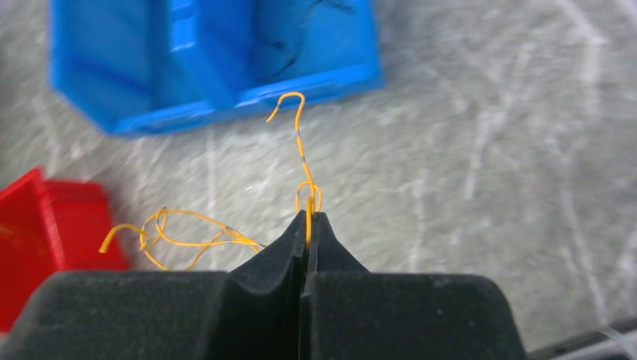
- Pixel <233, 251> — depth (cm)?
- 36.1cm.
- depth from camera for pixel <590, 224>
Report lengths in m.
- 0.272m.
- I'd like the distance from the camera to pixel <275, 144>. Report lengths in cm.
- 35.8cm.
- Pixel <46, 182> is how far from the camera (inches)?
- 13.8in.
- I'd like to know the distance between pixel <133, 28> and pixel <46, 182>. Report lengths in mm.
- 207mm.
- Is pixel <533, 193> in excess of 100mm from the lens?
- Yes.
